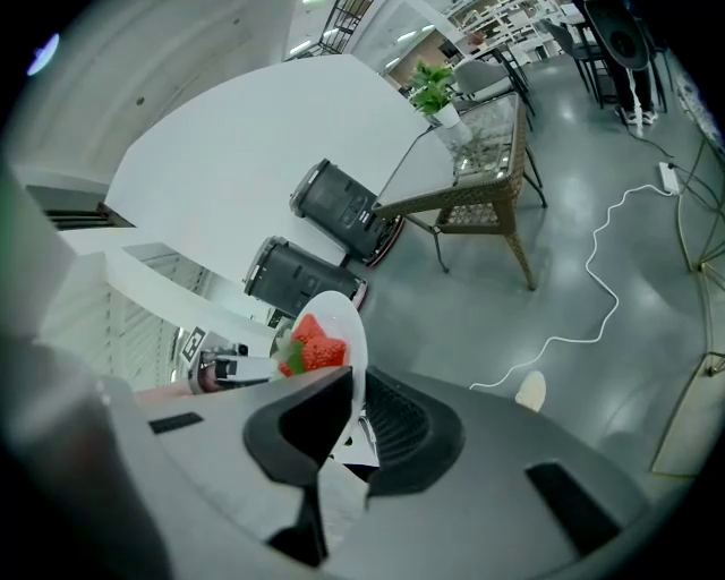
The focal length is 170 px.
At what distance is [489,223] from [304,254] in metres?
1.384

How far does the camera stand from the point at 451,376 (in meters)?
0.763

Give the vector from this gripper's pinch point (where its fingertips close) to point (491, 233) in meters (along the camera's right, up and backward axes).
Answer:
(0.557, 0.277, -0.509)

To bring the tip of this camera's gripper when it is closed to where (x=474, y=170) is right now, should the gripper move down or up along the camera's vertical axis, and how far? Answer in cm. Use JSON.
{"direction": "up", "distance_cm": 37.0}

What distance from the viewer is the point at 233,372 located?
18.9 centimetres

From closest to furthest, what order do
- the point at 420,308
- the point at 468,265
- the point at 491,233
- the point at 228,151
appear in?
the point at 491,233, the point at 468,265, the point at 420,308, the point at 228,151

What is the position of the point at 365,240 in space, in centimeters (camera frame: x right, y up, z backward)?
(2.9, 44.7, -164.3)

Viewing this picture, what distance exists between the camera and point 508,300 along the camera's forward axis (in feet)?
2.282

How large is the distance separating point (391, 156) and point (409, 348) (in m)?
2.304

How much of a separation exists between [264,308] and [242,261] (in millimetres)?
1603

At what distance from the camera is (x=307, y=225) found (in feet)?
6.125

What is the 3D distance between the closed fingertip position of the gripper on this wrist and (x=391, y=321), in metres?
1.213

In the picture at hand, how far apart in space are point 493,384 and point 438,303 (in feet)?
1.820

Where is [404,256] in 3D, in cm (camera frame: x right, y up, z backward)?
(37.8, 26.4, -148.3)

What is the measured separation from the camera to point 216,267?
5.442 feet

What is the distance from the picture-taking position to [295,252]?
1429mm

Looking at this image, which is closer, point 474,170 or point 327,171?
point 474,170

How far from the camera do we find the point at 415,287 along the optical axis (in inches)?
48.68

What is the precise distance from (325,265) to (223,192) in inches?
56.78

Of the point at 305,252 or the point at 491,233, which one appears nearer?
the point at 491,233

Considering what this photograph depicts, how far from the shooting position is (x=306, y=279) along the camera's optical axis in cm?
143.8

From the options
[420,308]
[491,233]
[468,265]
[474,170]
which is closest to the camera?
[474,170]

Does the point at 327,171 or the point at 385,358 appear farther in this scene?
the point at 327,171

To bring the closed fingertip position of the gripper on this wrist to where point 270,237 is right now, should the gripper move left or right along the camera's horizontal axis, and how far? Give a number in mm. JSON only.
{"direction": "left", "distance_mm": 826}

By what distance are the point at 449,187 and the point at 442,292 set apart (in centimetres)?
75.0

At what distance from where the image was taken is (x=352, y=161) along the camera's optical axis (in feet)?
5.969

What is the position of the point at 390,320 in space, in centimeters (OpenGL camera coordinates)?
(21.4, -25.8, -128.7)
